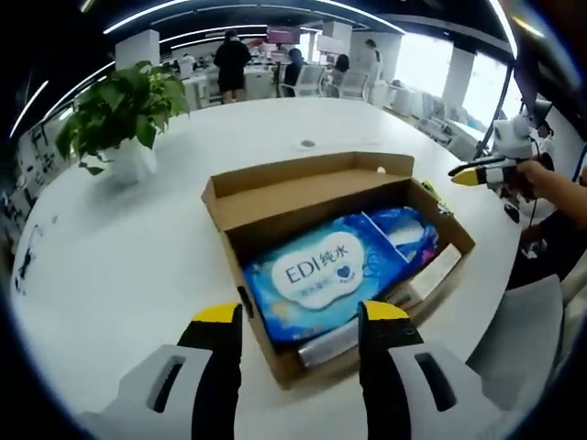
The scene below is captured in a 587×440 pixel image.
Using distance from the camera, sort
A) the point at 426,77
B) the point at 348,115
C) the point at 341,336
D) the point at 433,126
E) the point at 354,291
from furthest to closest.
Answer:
the point at 426,77, the point at 433,126, the point at 348,115, the point at 354,291, the point at 341,336

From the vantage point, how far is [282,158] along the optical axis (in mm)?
444

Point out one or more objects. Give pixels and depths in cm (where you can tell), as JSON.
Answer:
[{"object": "blue wipes pack", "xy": [321, 270], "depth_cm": 20.7}, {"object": "brown shoe box", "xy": [275, 197], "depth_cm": 26.3}, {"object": "potted plant", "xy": [124, 115]}]

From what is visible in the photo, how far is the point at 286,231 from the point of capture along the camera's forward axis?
0.22 metres

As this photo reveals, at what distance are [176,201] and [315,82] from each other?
2665mm

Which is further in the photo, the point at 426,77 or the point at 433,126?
the point at 426,77

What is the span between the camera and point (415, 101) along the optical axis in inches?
138.13

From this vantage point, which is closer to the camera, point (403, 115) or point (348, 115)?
point (348, 115)

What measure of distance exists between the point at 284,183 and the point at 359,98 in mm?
2994

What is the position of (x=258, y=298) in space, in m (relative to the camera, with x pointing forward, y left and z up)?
(0.188, 0.045, -0.084)

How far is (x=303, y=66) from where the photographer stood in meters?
1.86

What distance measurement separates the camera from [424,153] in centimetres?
58.3

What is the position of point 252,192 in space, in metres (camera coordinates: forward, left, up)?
(0.304, 0.078, 0.041)

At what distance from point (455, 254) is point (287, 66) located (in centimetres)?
276.3

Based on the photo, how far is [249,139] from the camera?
50.7 centimetres

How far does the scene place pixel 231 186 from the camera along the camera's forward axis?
12.18 inches

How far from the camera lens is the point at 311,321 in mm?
180

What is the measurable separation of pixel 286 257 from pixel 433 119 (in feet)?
10.69
